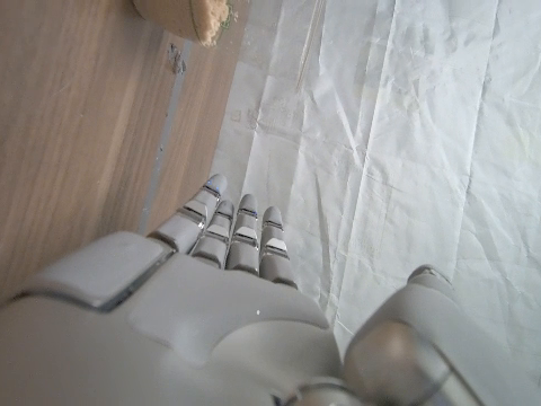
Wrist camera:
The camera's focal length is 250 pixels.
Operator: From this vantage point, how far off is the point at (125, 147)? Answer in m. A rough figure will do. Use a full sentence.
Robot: The depth of the point at (125, 147) is 0.20m.
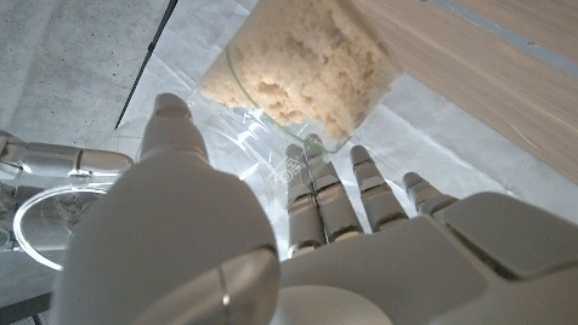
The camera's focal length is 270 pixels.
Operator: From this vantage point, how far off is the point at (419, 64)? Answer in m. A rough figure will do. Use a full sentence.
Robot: The depth of the point at (419, 64) is 0.45m.
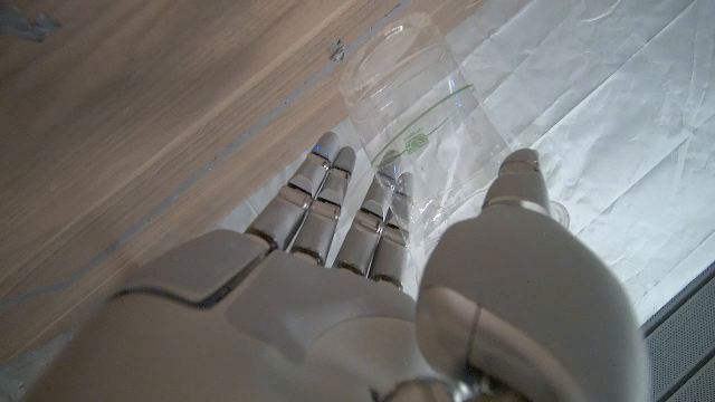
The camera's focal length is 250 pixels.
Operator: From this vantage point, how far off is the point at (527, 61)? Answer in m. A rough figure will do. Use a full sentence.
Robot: The depth of the point at (527, 61) is 0.59m.
